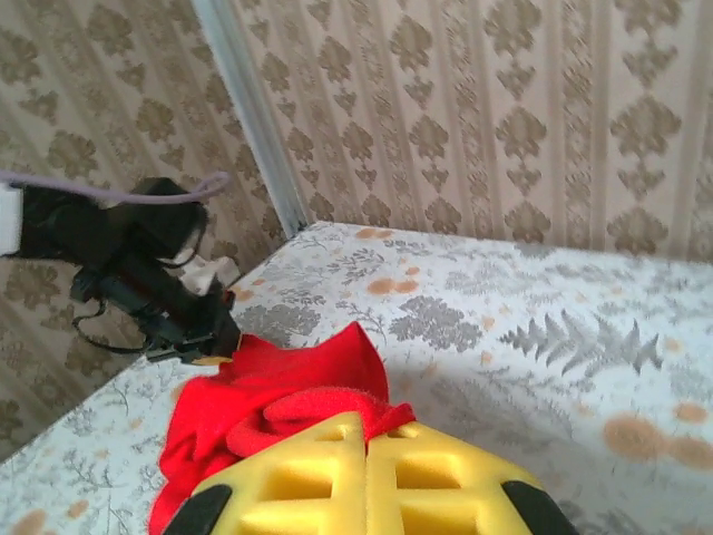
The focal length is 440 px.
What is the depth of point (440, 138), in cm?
65.4
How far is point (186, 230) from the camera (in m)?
0.429
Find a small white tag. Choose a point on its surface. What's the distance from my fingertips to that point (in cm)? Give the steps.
Where the fingertips would meet: pixel (365, 433), depth ≈ 9.3 cm
Small white tag: pixel (11, 197), depth ≈ 30.5 cm
Forward = object depth - fingertip depth = 30.5 - 9.3 = 21.2 cm
Right of the fingertips ≈ -24.8 cm
Down from the fingertips ≈ -8.5 cm
Distance = √(forward² + right² + down²) = √(21.2² + (-24.8)² + (-8.5)²) = 33.7 cm
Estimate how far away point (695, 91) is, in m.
0.445
